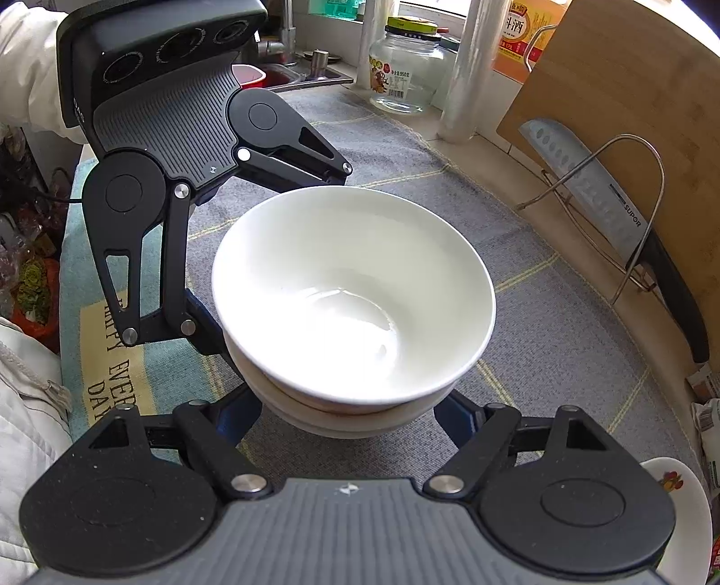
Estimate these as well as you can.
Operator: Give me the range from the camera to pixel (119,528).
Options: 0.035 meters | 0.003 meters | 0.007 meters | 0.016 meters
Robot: 0.035 meters
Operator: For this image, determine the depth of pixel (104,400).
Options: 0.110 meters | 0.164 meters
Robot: 0.164 meters
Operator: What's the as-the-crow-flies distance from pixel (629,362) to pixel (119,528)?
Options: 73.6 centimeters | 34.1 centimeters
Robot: 34.1 centimeters
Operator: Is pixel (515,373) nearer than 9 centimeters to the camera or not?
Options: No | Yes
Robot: No
